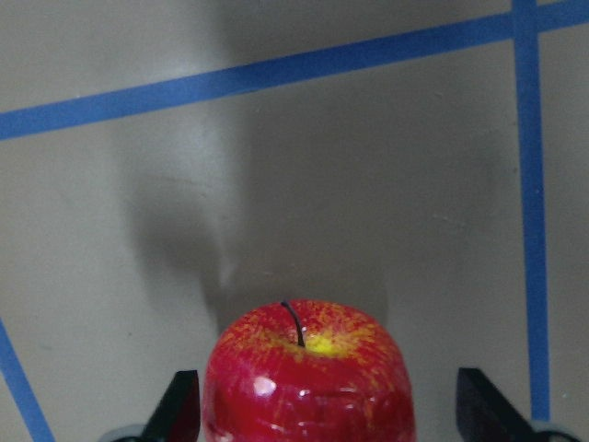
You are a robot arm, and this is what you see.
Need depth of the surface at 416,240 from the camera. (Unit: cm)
about 18.1 centimetres
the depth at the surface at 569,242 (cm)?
about 18.6 centimetres
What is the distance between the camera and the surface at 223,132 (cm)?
about 16.3 centimetres
